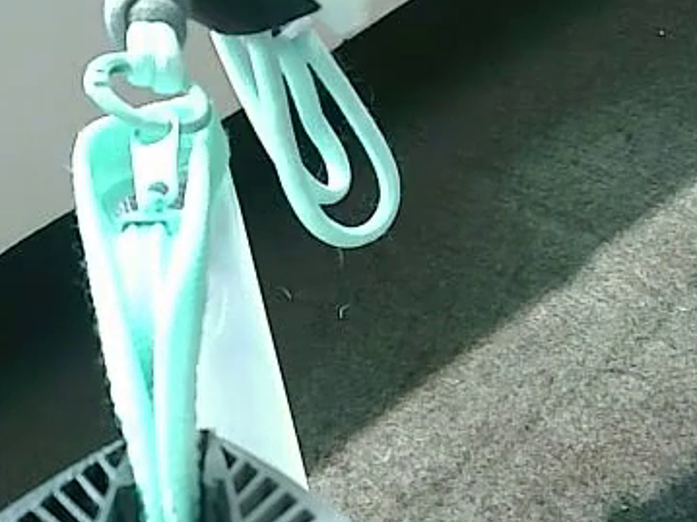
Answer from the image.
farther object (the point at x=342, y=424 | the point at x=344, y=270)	the point at x=344, y=270
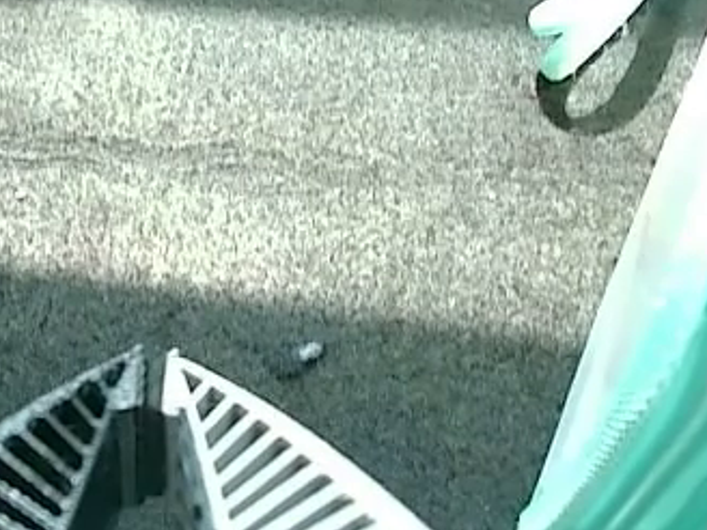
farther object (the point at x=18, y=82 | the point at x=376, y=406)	the point at x=18, y=82
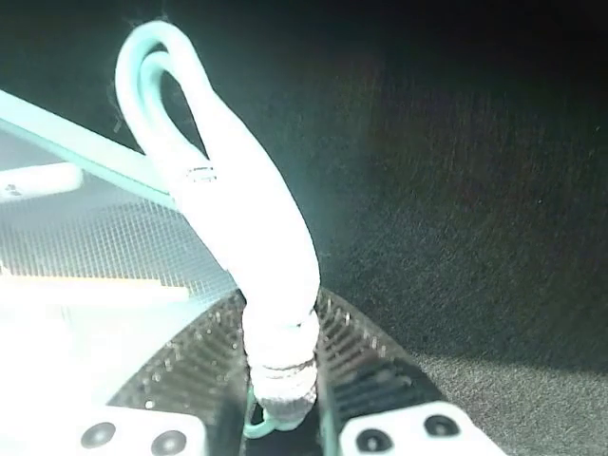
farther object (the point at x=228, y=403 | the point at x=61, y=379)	the point at x=61, y=379
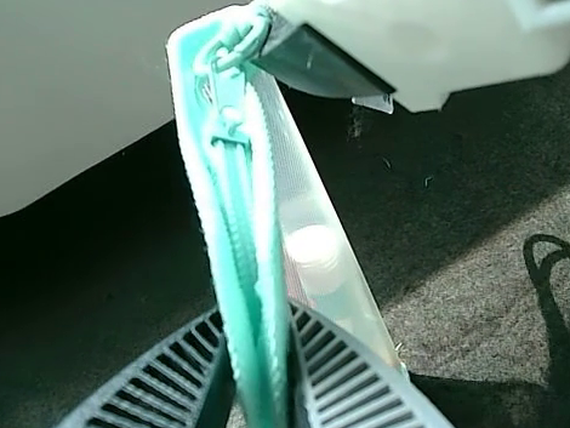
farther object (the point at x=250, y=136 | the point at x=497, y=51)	the point at x=250, y=136
